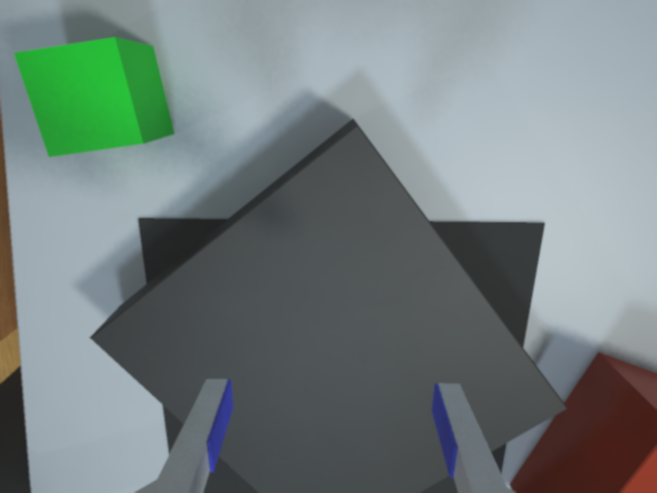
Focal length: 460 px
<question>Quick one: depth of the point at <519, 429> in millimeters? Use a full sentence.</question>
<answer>Along the camera's viewing axis, the point at <519, 429> is 258 mm out.</answer>
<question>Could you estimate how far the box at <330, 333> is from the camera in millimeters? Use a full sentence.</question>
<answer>The range from the camera to the box at <330, 333> is 237 mm.</answer>
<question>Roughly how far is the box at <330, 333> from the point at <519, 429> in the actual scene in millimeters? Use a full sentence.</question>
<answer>The actual distance between the box at <330, 333> and the point at <519, 429> is close to 124 mm.</answer>
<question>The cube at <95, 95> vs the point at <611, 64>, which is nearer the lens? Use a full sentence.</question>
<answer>Comparing how far the cube at <95, 95> and the point at <611, 64> are from the camera, the nearer is the cube at <95, 95>.</answer>
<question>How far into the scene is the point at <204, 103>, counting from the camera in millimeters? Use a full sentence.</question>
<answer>The distance from the camera to the point at <204, 103> is 239 mm.</answer>
